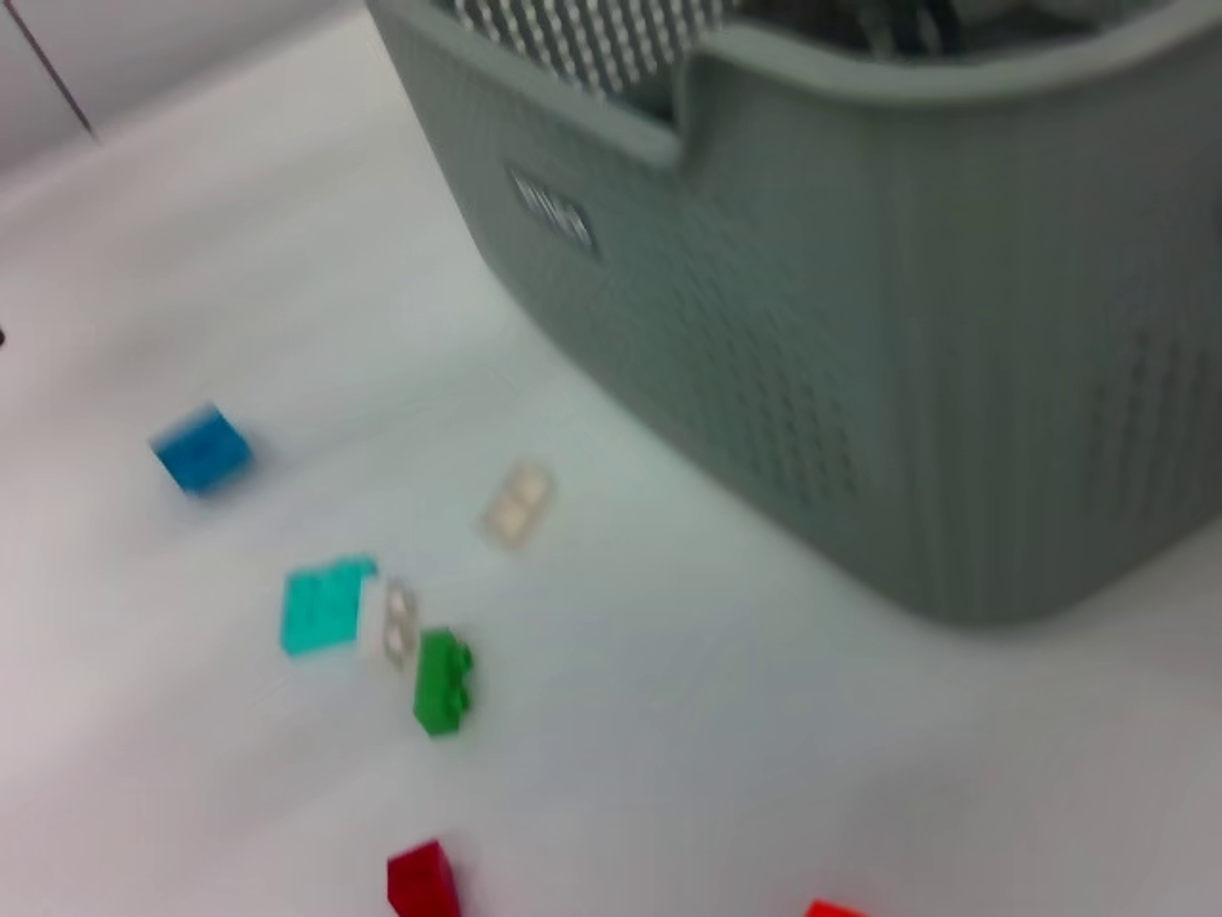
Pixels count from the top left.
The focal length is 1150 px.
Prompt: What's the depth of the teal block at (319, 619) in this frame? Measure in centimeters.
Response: ~41.3 centimeters

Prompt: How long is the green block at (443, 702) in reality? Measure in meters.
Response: ~0.035 meters

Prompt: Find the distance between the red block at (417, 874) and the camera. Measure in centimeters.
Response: ~32.6 centimeters

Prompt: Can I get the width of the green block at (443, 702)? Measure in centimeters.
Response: ~1.5 centimeters

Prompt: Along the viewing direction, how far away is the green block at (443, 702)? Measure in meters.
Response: ~0.365 meters

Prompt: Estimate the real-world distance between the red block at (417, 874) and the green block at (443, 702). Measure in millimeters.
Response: ~56 millimeters

